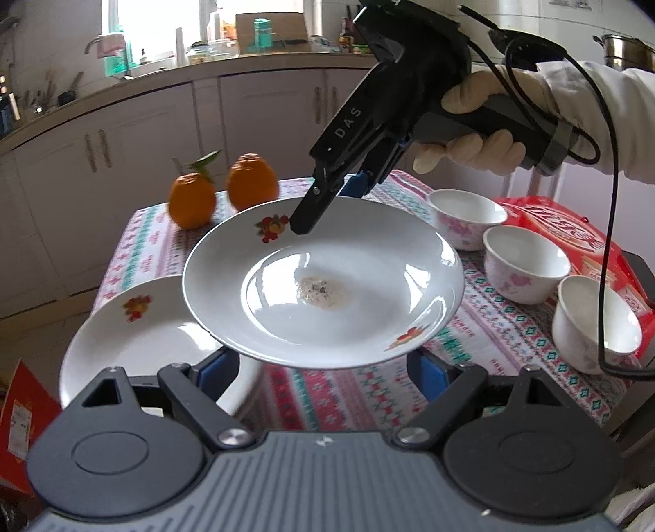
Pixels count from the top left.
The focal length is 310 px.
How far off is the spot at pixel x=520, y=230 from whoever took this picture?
31.4 cm
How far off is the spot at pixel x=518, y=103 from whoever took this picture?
14.5 cm
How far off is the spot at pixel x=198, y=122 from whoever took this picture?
85.7 cm
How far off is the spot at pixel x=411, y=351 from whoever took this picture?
12.4 cm
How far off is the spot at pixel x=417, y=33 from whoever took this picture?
14.6 cm
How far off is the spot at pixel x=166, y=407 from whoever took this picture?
8.3 cm
